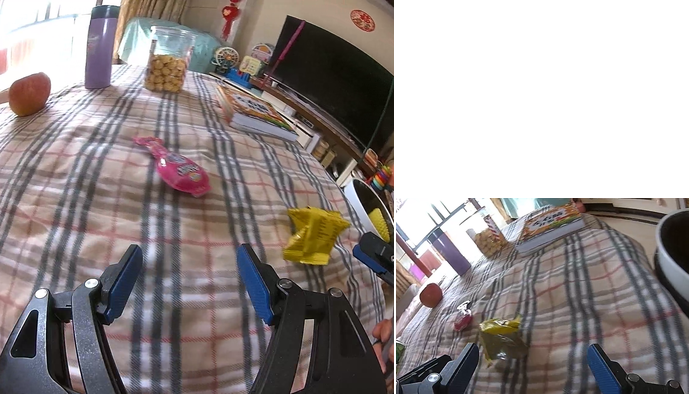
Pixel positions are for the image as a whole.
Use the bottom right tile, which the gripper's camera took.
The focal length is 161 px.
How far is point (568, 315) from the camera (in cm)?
17.8
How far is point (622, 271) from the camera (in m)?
0.157
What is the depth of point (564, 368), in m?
0.135
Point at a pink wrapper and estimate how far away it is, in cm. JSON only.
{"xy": [462, 322], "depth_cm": 26.3}
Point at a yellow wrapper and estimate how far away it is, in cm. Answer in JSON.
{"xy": [502, 339], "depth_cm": 14.8}
